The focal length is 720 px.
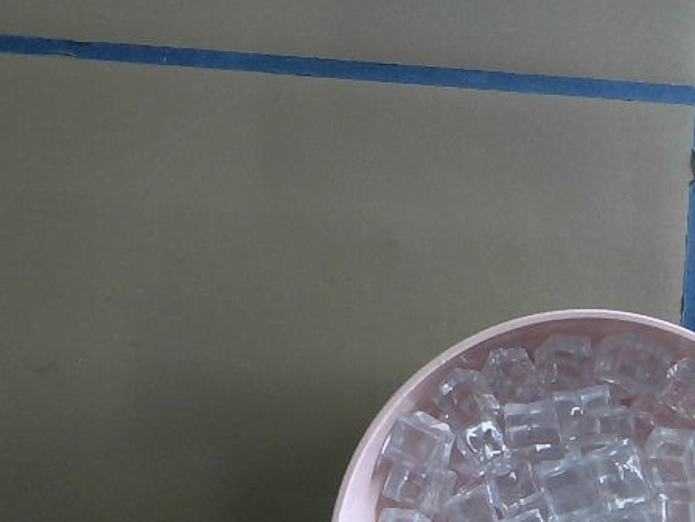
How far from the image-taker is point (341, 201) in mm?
385

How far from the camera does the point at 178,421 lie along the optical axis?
0.39 m

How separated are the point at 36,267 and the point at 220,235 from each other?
100 millimetres

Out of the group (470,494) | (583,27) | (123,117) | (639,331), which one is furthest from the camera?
(123,117)

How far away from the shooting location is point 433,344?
37.8 centimetres

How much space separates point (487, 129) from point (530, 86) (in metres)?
0.03

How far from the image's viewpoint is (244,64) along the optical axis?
1.282 ft

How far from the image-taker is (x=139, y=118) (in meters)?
0.40

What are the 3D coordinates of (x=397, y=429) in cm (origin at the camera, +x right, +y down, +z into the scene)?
(2.2, 7.5, 32.2)

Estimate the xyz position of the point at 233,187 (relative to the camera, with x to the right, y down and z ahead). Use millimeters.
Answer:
(-60, -40, 390)

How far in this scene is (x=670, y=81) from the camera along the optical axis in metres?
0.37

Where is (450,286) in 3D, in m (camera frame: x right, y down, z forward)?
(0.054, 0.014, 0.377)

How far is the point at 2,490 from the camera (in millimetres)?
399

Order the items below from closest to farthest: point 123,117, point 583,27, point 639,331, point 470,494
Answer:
point 639,331, point 470,494, point 583,27, point 123,117

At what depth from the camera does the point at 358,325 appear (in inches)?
15.05

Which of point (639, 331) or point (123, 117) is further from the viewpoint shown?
point (123, 117)

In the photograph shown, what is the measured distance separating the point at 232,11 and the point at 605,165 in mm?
217

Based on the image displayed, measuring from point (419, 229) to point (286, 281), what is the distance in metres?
0.08

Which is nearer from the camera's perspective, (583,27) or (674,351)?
(674,351)

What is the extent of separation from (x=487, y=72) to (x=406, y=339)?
14.9 centimetres

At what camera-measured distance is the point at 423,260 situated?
37.9 cm

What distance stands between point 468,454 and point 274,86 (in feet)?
0.70
